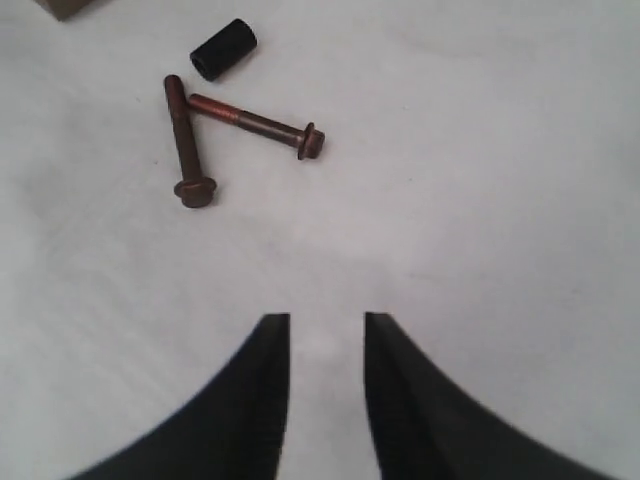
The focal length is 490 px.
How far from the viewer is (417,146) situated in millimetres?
262

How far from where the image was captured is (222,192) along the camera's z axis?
0.236m

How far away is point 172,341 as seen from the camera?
0.216 meters

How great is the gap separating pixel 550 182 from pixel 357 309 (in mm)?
124

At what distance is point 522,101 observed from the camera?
0.274 metres

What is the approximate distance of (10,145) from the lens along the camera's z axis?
0.741ft

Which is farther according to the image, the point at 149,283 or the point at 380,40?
the point at 380,40

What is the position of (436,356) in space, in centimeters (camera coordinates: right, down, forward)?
(5.5, 6.5, 23.4)

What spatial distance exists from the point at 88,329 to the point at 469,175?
196mm

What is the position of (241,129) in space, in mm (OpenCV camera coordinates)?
(-40, -45, 246)

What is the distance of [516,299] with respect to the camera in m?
0.245

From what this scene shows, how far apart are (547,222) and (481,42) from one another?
10.9 cm

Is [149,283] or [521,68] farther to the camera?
[521,68]

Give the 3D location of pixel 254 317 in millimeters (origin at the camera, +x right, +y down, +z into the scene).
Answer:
(-30, 45, 223)

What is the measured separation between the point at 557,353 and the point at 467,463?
0.675 feet

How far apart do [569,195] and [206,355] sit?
199mm

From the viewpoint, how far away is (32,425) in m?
0.199

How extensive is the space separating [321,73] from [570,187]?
14.5cm

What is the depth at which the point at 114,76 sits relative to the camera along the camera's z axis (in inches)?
9.50

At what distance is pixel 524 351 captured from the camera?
0.784 ft
